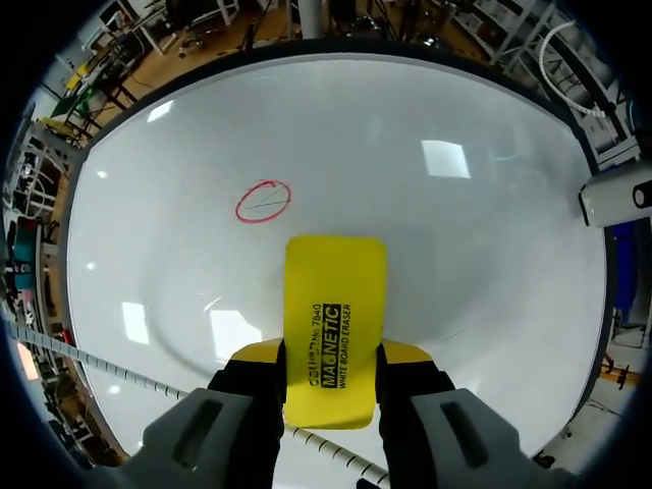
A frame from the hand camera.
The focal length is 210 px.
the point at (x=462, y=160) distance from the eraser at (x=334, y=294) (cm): 13.7
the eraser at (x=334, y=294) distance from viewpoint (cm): 9.3
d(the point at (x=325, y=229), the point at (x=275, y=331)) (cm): 7.0
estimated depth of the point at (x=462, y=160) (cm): 13.2
